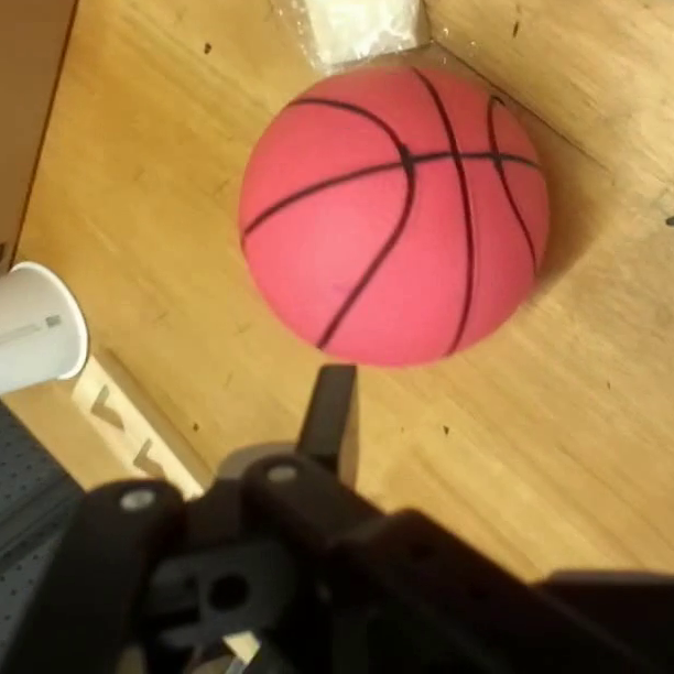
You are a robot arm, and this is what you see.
[request] For a two-finger grasp, how wide is the ball in m?
[reply] My estimate is 0.109 m.
[request] How far does the ball lie from the point of view of this shot in m?
[reply] Looks like 0.256 m.
